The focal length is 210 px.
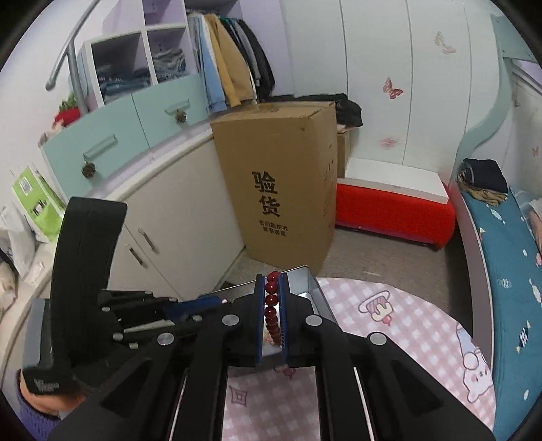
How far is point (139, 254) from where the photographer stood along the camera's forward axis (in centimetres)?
62.5

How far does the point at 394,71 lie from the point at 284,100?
0.724m

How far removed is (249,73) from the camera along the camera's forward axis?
846 mm

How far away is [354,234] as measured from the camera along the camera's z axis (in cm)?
128.6

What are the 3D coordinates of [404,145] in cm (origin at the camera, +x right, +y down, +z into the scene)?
(83.7, -52.1, 106.0)

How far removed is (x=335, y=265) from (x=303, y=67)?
4.001ft

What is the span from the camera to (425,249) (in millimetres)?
1082

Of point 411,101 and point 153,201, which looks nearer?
point 153,201

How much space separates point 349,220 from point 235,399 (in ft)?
3.813

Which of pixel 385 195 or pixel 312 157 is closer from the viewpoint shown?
pixel 312 157

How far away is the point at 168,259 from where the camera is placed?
0.755 metres

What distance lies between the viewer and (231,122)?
70.8 centimetres

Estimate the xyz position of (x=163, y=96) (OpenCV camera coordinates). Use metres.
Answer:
(-0.429, -0.519, 0.631)

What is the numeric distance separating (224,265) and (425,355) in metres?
1.046

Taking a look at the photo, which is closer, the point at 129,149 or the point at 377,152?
the point at 129,149

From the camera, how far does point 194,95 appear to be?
2.484 feet

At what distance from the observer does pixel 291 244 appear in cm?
103.3
